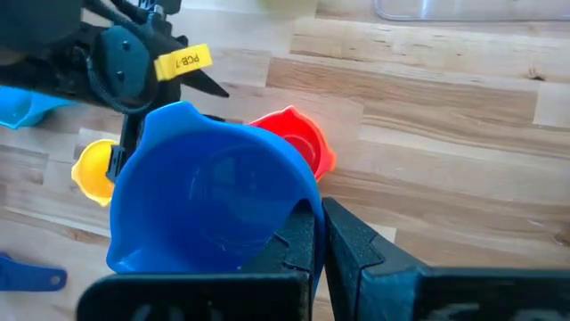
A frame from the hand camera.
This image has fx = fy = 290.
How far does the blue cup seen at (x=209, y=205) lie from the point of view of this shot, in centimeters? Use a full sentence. Along the camera's viewing axis, the blue cup seen at (x=209, y=205) is 13.2 cm out.
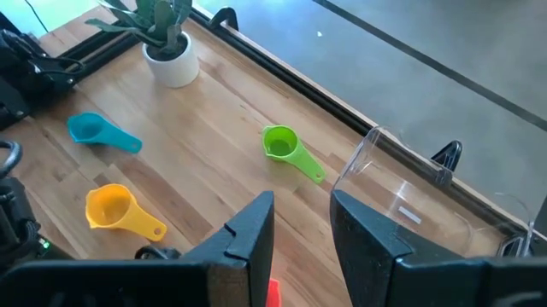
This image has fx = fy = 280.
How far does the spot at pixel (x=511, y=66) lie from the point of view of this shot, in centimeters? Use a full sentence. Along the camera's viewing axis, the spot at pixel (x=511, y=66) is 176.2 cm out.
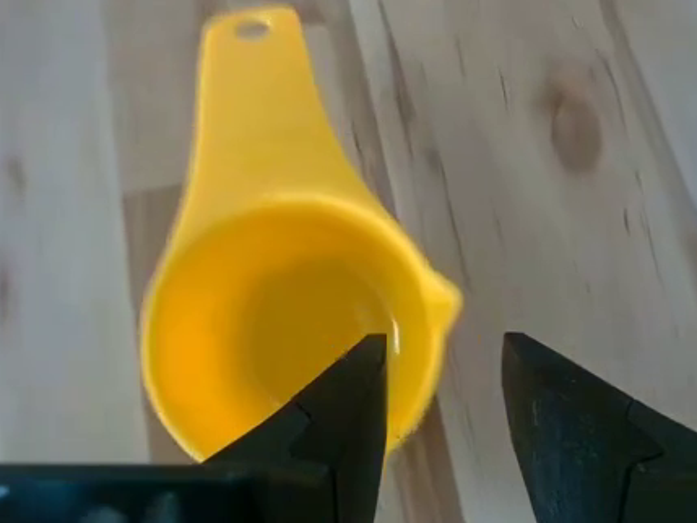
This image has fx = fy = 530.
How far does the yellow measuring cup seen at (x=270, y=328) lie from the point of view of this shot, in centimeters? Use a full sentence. Along the camera's viewing axis, the yellow measuring cup seen at (x=270, y=328) is 15.4 cm out.
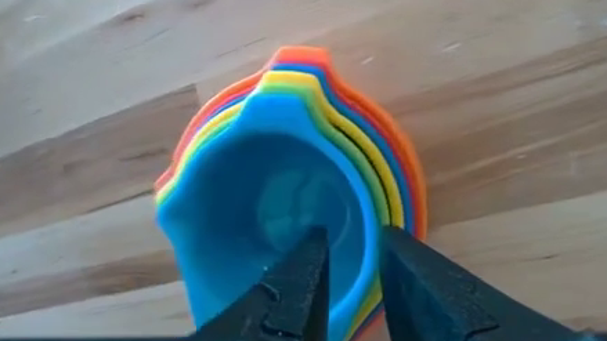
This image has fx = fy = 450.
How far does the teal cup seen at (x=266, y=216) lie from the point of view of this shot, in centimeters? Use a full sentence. Along the camera's viewing axis, the teal cup seen at (x=266, y=216) is 15.7 cm out.
